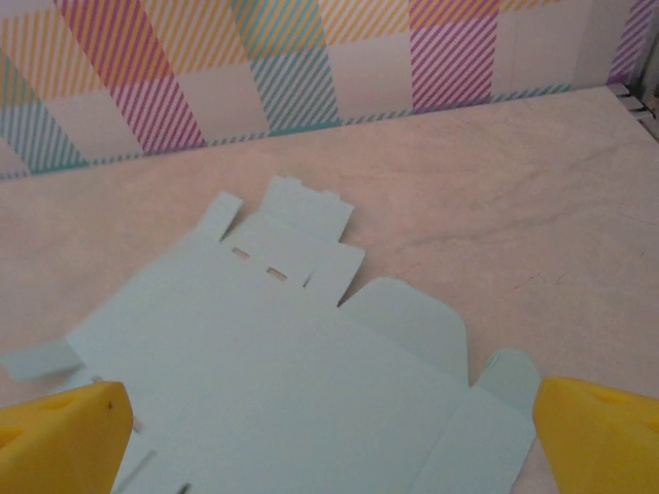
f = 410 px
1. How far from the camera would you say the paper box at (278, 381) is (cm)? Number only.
27.2
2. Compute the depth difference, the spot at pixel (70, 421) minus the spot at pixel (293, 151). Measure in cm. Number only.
-37.5
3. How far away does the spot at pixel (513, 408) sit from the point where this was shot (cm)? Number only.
23.3
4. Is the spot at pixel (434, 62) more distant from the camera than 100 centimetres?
no
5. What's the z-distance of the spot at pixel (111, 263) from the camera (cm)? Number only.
38.3
